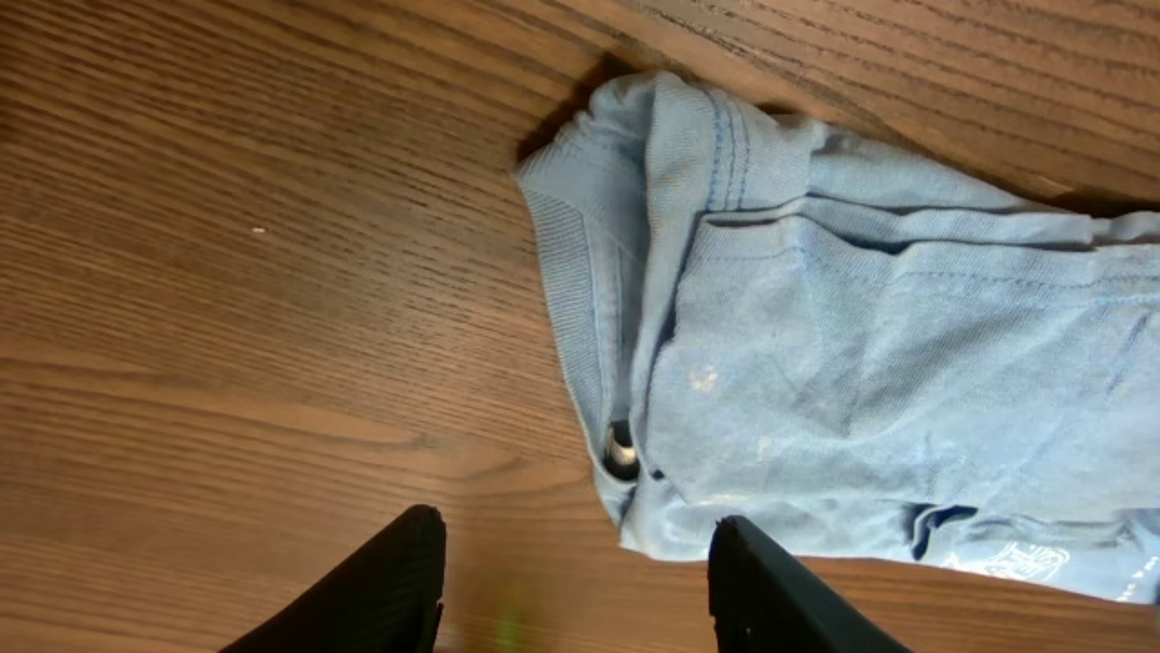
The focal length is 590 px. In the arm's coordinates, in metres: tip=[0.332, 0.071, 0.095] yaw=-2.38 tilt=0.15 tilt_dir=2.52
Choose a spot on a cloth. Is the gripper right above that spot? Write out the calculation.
Cloth: at (860, 332)
Spot straight below the gripper: (570, 245)
Error right in the picture ~ 0.087 m
Error up in the picture ~ -0.020 m
Picture right, in the arm's axes = (cos(yaw), sin(yaw)) = (cos(-2.38), sin(-2.38)) = (-0.724, -0.690)
Picture up, in the arm's axes = (-sin(yaw), cos(yaw)) = (0.690, -0.724)
Move = error right * picture right + error up * picture up = 0.087 * (-0.724, -0.690) + (-0.020) * (0.690, -0.724) = (-0.077, -0.046) m
New position = tip + move = (0.332, 0.071) + (-0.077, -0.046) = (0.255, 0.025) m
Length of the move = sqrt((-0.077)**2 + (-0.046)**2) = 0.090 m
Lined up (within 0.02 m)? 0.090 >= 0.02, so no
